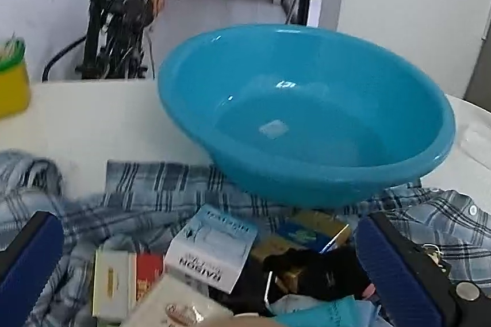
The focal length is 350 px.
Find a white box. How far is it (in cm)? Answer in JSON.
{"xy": [211, 245], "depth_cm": 24.7}
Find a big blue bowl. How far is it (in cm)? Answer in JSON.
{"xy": [304, 116], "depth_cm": 47.6}
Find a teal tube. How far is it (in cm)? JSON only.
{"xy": [318, 315], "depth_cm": 20.7}
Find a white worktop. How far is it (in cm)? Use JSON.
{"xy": [96, 116], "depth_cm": 47.3}
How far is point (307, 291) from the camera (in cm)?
23.0
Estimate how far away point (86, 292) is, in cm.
23.4
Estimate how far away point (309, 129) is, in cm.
45.4
